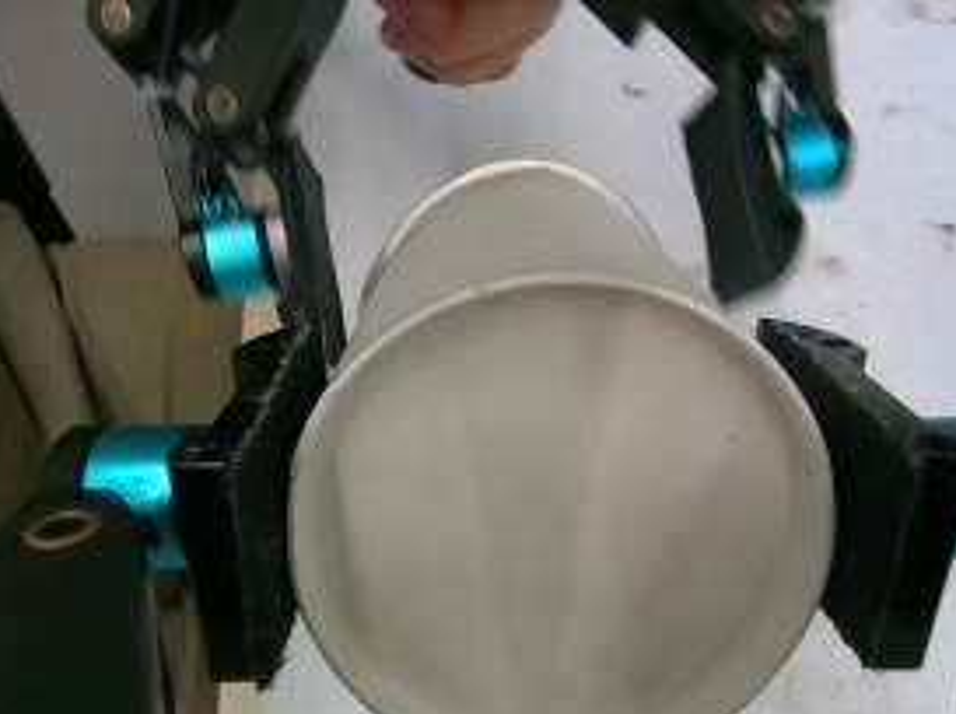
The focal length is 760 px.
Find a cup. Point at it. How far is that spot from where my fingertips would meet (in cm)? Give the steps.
Where the fingertips would meet: at (539, 463), depth ≈ 11.2 cm
Cup: at (562, 526), depth ≈ 8.2 cm
Forward = object depth − fingertip depth = 8.2 − 11.2 = -3.0 cm
Right of the fingertips ≈ 0.0 cm
Down from the fingertips ≈ 0.5 cm
Straight-line distance = √(forward² + right² + down²) = √((-3.0)² + 0.0² + 0.5²) = 3.0 cm
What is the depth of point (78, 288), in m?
0.387
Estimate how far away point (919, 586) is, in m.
0.078
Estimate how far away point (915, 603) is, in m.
0.079
